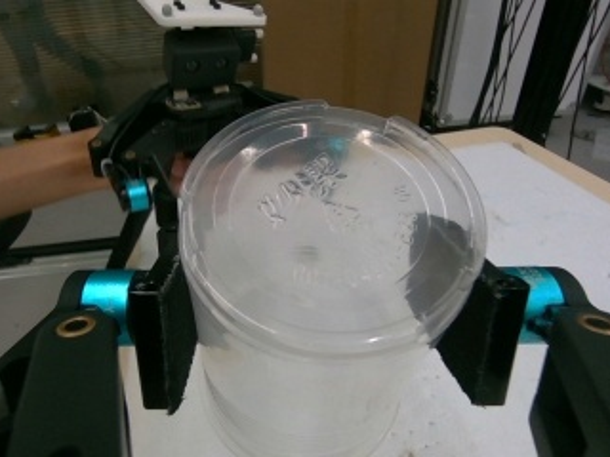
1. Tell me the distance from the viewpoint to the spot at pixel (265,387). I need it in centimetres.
Depth: 8.2 centimetres.
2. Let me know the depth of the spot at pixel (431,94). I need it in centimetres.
202.1 centimetres, roughly.
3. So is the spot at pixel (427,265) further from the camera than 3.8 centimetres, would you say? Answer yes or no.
yes
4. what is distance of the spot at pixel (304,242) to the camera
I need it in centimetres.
Roughly 7.6 centimetres.
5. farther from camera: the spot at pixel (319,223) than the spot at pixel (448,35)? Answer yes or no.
no
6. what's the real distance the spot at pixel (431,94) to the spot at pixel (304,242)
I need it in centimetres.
~213.1 centimetres
